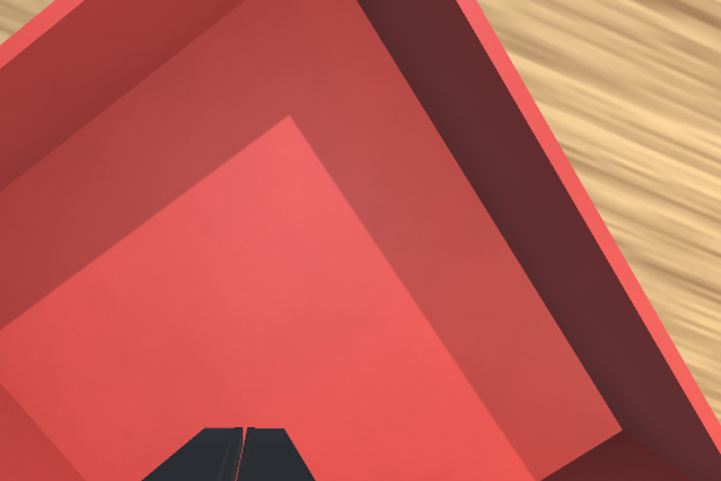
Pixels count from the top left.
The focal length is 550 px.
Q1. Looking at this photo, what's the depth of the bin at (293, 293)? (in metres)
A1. The bin sits 0.237m from the camera.

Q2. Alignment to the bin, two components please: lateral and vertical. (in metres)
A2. To aim the arm at the bin, jog it 0.011m to the right and 0.013m up.

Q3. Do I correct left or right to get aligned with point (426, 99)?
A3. To center on point (426, 99), the arm must translate right.

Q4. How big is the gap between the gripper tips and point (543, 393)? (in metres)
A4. Distance from the fingertips to point (543, 393): 0.173m.

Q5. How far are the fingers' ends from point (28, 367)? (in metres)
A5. Distance from the claw tips to point (28, 367) is estimated at 0.158m.

